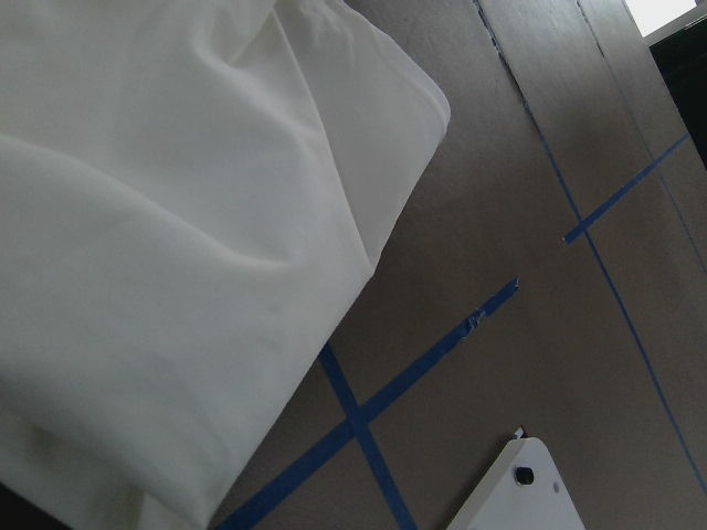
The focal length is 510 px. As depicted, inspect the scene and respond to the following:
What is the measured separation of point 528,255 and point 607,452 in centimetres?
17.6

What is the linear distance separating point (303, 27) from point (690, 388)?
1.980 feet

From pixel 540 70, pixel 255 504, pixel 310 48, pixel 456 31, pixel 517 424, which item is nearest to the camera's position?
pixel 255 504

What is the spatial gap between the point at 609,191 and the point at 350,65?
44.7 cm

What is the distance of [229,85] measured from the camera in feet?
0.80

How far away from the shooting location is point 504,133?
491 mm

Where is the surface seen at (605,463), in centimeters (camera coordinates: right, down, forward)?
(20.7, 16.1, 42.2)

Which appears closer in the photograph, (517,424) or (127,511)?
(127,511)

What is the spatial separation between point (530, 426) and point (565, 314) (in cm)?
13.1

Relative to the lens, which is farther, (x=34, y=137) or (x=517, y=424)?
(x=517, y=424)

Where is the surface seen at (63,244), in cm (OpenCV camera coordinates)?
(-9.1, -0.7, 16.1)

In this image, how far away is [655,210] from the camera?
749mm

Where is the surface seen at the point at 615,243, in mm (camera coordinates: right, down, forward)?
(304, -29, 596)

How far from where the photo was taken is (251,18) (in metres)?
0.28

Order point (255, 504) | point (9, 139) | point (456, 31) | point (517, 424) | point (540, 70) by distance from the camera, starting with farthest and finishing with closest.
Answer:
point (540, 70) > point (456, 31) > point (517, 424) > point (255, 504) > point (9, 139)

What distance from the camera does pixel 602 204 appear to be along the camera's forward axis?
1.999 feet

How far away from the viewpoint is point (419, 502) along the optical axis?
0.27 m

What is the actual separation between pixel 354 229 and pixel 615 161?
1.887 feet

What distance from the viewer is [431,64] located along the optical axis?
436 millimetres

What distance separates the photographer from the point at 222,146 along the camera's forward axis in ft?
0.77

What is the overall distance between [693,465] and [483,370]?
36.9 cm

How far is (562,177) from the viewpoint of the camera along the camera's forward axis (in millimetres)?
555
